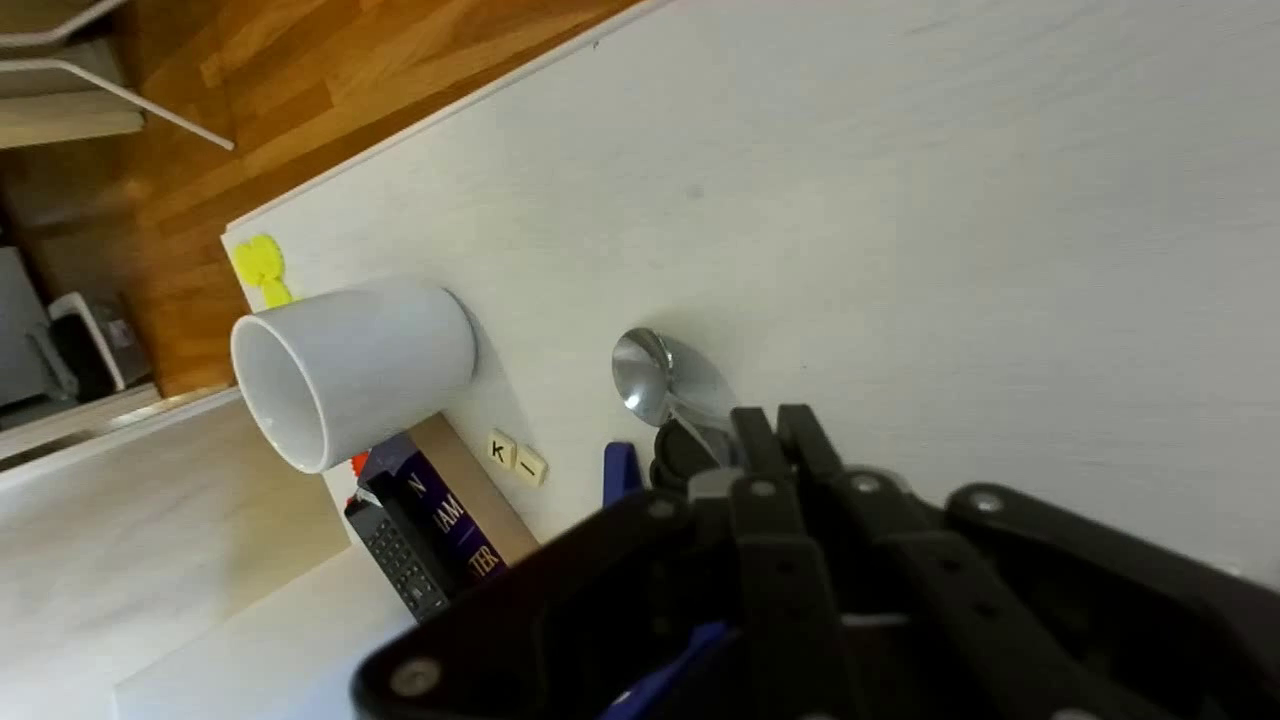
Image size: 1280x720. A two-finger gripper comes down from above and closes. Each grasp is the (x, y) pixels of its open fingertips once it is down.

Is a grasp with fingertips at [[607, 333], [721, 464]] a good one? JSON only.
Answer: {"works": true}

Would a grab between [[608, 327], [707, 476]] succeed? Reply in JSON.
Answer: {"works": true}

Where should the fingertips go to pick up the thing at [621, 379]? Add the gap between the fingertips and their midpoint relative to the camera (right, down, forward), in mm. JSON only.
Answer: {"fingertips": [[600, 333], [729, 466]], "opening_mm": 84, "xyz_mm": [8, 15, 329]}

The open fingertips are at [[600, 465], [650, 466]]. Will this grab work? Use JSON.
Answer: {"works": true}

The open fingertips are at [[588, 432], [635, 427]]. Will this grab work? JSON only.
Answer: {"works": false, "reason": "misses"}

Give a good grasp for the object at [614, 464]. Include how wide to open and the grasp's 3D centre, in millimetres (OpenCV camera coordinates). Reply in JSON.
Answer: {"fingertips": [[598, 463], [651, 462]], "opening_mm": 37, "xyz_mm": [-10, 48, 361]}

